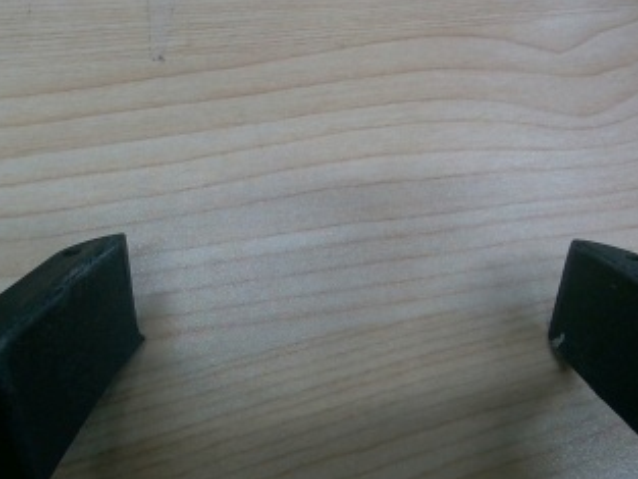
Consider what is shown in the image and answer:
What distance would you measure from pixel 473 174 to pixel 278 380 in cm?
7.1

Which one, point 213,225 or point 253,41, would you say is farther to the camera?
point 253,41

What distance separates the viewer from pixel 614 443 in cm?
9.0

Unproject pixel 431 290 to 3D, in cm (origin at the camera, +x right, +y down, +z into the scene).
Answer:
(2.5, 1.2, 10.2)

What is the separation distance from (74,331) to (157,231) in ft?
0.140

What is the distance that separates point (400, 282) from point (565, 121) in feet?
0.228

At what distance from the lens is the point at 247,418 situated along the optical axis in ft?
0.290

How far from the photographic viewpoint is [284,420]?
88 mm

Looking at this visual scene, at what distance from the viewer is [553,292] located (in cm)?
10.3

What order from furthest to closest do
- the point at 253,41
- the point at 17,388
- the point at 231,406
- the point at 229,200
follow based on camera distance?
the point at 253,41
the point at 229,200
the point at 231,406
the point at 17,388

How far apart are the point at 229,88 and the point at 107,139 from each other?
3.6cm

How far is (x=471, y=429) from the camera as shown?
0.294ft

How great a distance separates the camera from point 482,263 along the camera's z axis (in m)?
0.105

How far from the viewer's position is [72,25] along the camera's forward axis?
13.5 centimetres

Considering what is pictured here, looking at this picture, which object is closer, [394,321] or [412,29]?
[394,321]

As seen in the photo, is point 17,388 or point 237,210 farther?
point 237,210

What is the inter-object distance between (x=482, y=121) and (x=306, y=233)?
6.0 centimetres

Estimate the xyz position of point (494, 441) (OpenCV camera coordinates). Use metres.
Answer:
(0.035, 0.040, 0.089)

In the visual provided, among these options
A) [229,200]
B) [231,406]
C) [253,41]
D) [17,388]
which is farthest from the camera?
[253,41]

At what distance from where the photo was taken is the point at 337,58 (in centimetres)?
13.3

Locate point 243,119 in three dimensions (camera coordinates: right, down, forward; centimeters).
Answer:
(-2.1, -3.3, 12.1)

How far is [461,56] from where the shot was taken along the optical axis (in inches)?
5.30

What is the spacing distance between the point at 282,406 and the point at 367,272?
0.035 meters
